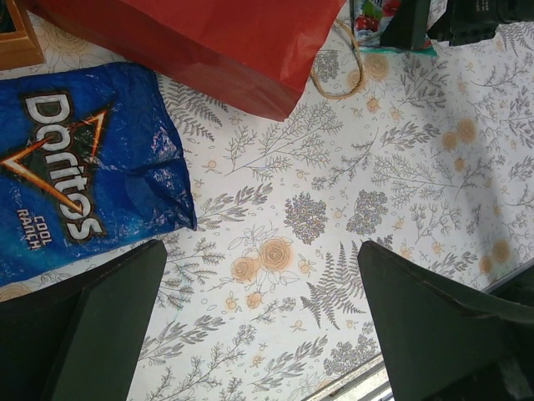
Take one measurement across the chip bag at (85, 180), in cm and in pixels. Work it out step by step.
Physical size ~ 16.8 cm
Edges: (68, 73), (98, 253)
Size in the image = sqrt((98 - 68)**2 + (253 - 73)**2) = 182 px
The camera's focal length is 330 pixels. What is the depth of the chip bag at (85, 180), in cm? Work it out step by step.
Distance from the camera = focal length * physical size / size in the image = 330 * 16.8 / 182 = 30.5 cm
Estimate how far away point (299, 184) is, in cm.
39.7
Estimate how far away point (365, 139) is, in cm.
43.1
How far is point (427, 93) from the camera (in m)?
0.47
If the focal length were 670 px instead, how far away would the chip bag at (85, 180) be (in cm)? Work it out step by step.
Distance from the camera = focal length * physical size / size in the image = 670 * 16.8 / 182 = 61.8 cm
